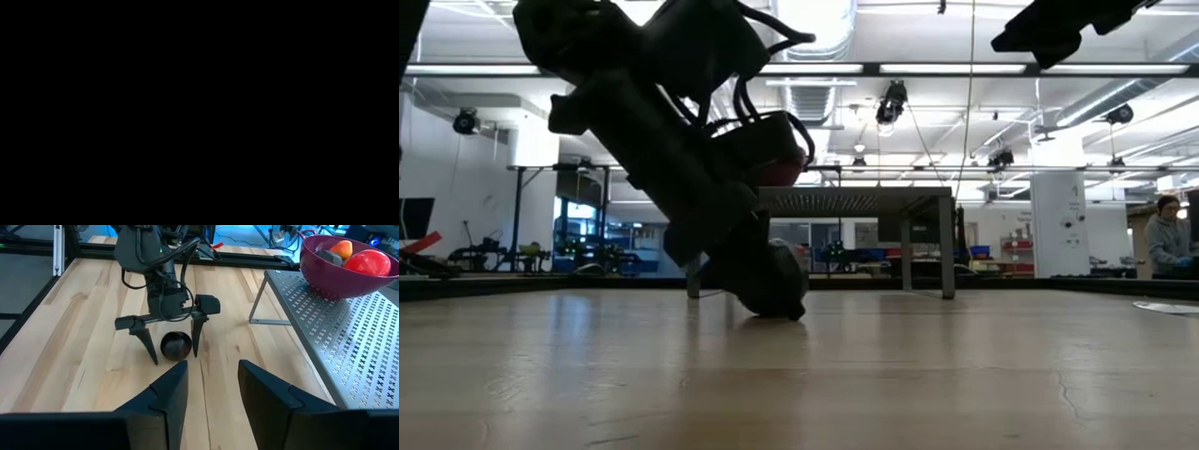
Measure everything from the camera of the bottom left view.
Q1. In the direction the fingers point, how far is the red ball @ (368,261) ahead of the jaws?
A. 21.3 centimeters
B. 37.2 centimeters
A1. A

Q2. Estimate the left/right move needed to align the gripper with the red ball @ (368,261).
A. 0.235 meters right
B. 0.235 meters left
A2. A

